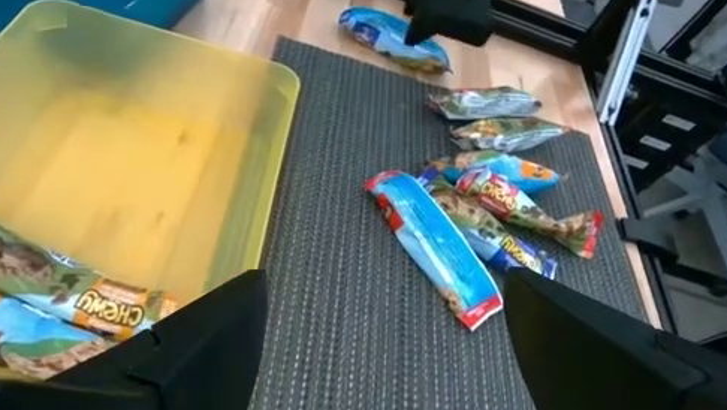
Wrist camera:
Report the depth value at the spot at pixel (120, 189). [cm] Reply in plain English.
From the viewpoint of this photo, the spot at pixel (120, 189) is 32.7 cm away.
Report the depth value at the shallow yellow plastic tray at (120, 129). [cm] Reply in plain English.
From the viewpoint of this photo, the shallow yellow plastic tray at (120, 129) is 35.5 cm away.
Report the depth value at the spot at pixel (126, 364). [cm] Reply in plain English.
From the viewpoint of this photo, the spot at pixel (126, 364) is 6.2 cm away.
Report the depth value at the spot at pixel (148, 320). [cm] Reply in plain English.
From the viewpoint of this photo, the spot at pixel (148, 320) is 26.0 cm away.
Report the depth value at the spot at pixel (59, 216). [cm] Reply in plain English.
From the viewpoint of this photo, the spot at pixel (59, 216) is 30.1 cm away.
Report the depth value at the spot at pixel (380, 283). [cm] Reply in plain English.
From the viewpoint of this photo, the spot at pixel (380, 283) is 35.1 cm away.
